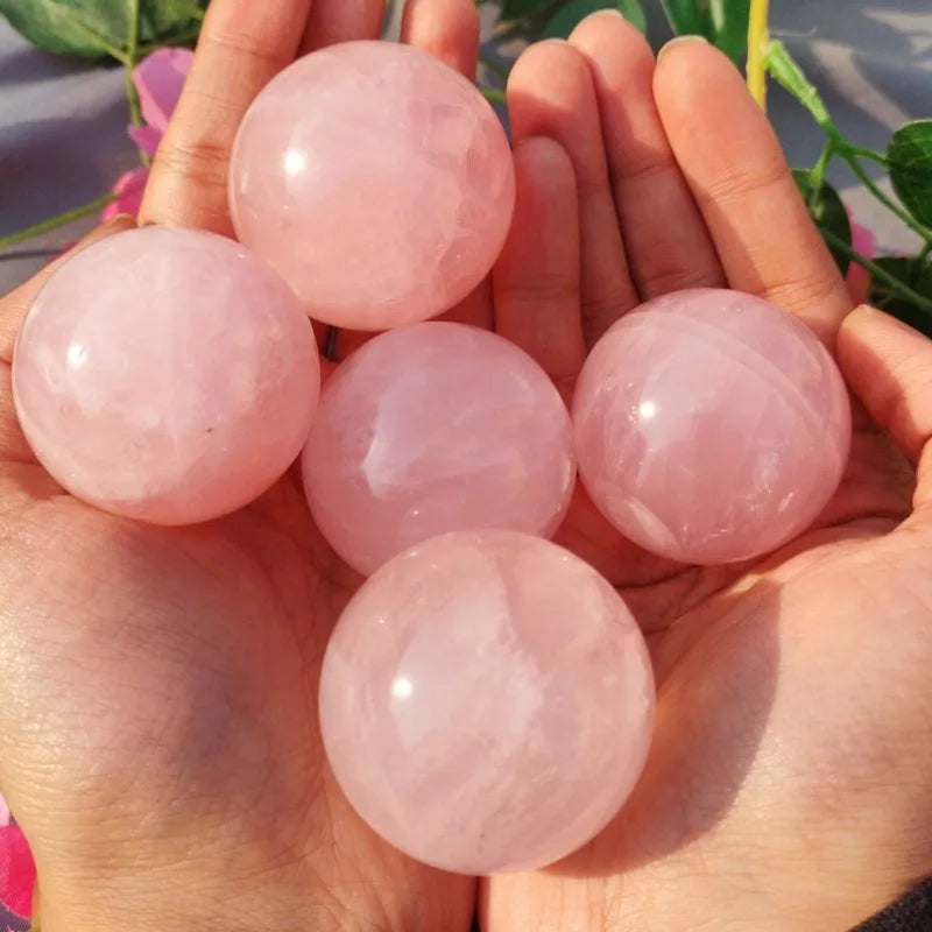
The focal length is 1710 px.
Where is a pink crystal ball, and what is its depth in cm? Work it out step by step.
Position in the image: (487, 703)
Opposite edges: (480, 532), (492, 873)
Apparent span = √((492 − 480)² + (873 − 532)²) = 341 px
Physical span ≈ 5.2 cm
Distance = focal length × physical span ÷ apparent span = 1710 × 5.2 ÷ 341 = 26.1 cm
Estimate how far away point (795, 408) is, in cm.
28.5
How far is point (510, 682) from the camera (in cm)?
25.9
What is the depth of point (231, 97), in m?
0.321
